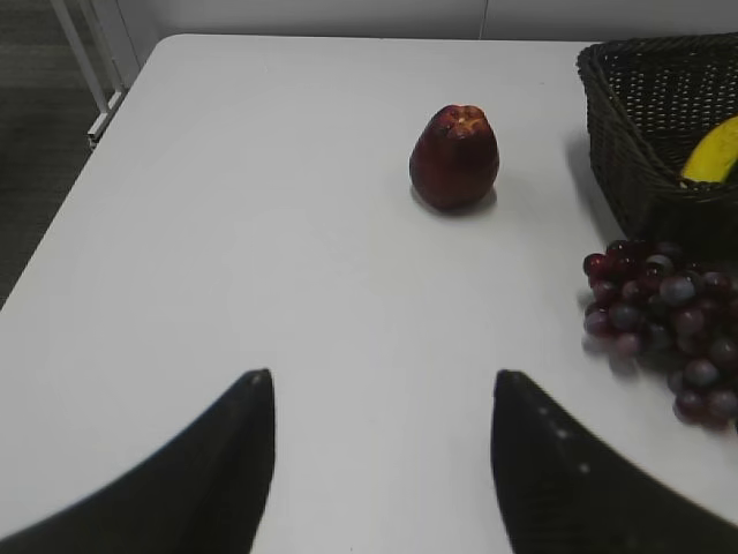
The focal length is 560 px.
If we only count the gripper's forward direction, how far is the banana near column 715, row 151 from the fingertips in centimetres? A rough figure will do.

about 35 cm

Checking alignment with the banana near column 715, row 151: does the arm go left or right?

right

